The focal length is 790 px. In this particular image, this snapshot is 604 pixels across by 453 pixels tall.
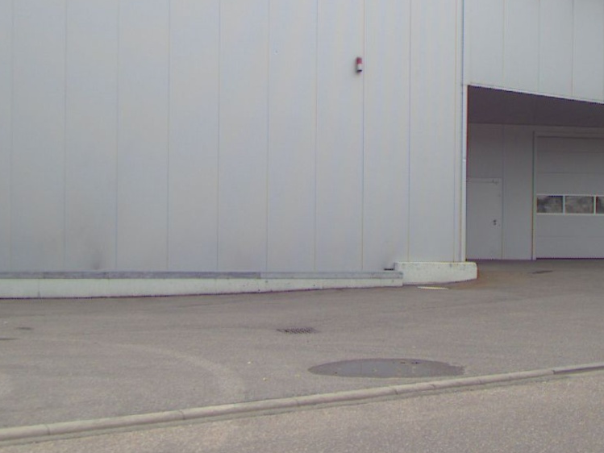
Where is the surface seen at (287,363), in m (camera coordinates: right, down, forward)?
(-0.14, 1.28, 7.75)

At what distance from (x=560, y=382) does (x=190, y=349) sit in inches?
147

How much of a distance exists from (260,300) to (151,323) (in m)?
3.07

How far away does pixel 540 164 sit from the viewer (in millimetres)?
23684

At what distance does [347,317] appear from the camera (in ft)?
37.3

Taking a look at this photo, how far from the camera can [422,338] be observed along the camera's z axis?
31.1 ft

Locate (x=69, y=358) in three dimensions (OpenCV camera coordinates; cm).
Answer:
(-228, 125, 781)

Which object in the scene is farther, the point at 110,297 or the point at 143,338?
the point at 110,297

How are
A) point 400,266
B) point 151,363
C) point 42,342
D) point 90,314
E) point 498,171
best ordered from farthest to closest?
point 498,171 > point 400,266 > point 90,314 > point 42,342 > point 151,363

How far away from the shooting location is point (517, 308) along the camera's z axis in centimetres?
1189

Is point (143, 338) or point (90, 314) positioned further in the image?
point (90, 314)

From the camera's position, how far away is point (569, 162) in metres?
23.8

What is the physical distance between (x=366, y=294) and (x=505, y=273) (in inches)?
159

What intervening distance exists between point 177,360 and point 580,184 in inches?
742

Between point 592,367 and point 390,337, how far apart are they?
94.9 inches

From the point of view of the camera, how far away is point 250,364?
7.59 m

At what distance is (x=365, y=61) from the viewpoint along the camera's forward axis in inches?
650

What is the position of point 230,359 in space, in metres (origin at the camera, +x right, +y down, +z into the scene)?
(-0.71, 1.27, 7.92)

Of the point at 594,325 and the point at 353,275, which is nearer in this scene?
the point at 594,325

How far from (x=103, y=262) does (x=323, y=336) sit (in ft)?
24.6

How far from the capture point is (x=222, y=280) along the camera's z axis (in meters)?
15.5

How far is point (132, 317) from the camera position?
37.8 feet

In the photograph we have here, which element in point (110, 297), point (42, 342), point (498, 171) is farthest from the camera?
point (498, 171)
